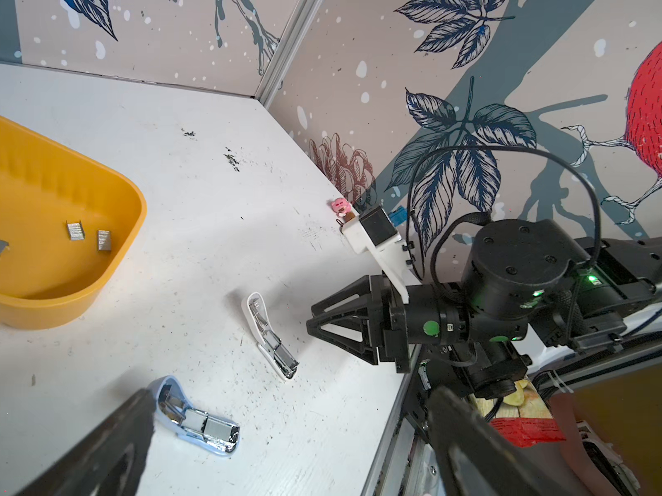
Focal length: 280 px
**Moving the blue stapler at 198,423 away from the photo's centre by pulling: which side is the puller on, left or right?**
left

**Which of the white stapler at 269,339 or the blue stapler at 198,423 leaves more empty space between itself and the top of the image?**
the blue stapler

